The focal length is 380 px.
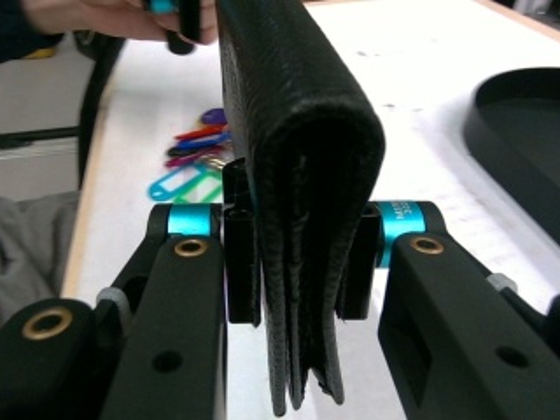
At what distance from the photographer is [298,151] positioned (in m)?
0.059

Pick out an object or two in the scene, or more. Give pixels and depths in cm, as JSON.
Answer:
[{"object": "folded wallet", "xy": [298, 132], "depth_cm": 5.7}]

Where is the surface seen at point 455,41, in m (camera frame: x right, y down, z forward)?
(0.211, -0.203, 0.468)

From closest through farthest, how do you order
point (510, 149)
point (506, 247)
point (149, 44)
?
point (506, 247) → point (510, 149) → point (149, 44)

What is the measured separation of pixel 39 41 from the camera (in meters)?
0.346

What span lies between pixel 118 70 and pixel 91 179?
196 mm

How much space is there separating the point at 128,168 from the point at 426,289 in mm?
270

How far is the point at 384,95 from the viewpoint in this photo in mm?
369

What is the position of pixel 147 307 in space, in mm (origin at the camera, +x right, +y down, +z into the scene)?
(-20, 15, 58)

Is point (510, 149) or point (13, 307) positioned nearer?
point (510, 149)

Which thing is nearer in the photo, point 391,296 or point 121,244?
point 391,296

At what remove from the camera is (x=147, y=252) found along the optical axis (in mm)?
80

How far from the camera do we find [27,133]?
56.22 inches

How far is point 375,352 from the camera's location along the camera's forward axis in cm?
18.6

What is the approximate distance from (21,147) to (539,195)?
166.3 centimetres

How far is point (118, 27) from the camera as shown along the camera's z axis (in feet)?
1.061

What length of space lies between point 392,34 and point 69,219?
443 mm

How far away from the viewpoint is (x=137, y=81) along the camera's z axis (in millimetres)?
398
